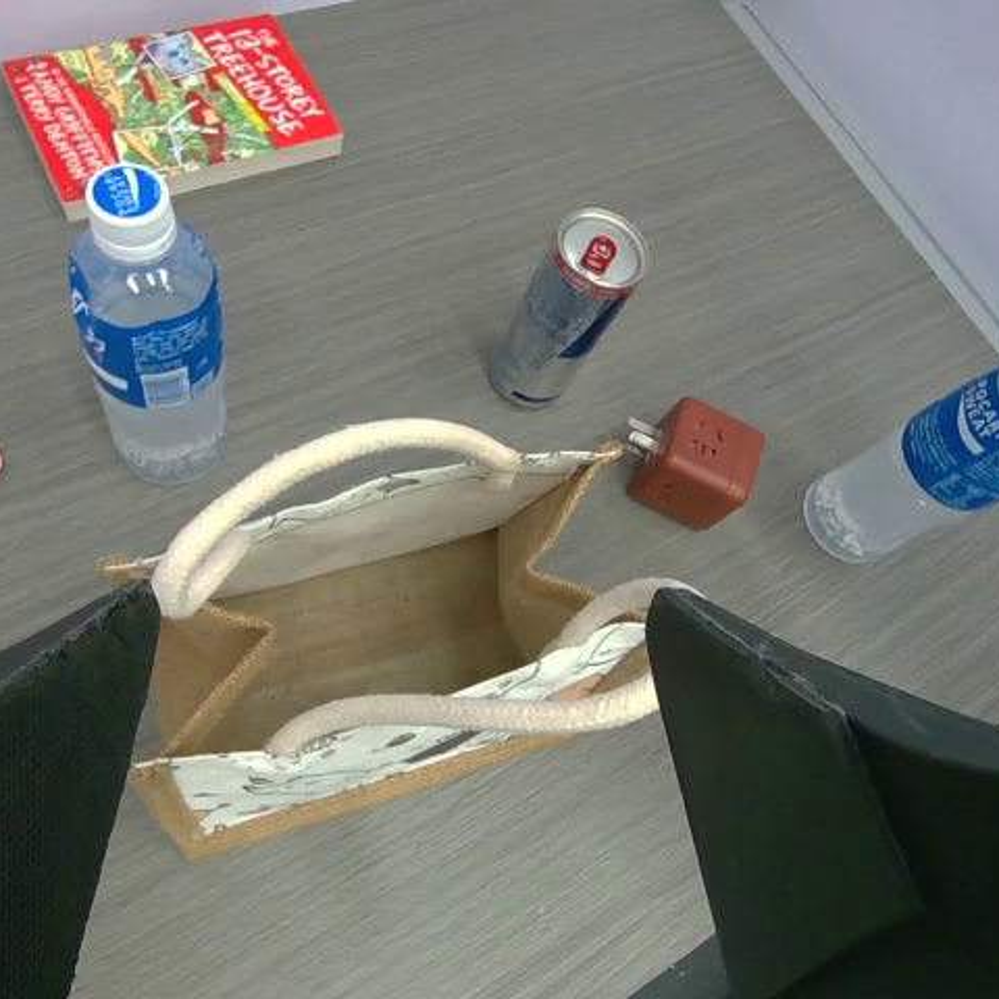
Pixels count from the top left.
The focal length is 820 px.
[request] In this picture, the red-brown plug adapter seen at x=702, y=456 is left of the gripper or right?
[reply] right
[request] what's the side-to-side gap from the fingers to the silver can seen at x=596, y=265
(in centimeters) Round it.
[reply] 9 centimeters to the right
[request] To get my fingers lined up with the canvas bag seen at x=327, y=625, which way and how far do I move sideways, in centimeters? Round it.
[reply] 5 centimeters to the left
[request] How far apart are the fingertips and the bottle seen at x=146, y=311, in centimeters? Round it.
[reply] about 23 centimeters
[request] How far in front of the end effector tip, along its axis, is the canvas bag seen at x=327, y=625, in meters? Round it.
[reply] about 0.16 meters
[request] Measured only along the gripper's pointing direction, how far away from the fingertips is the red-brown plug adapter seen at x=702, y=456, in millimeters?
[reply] about 247 millimeters
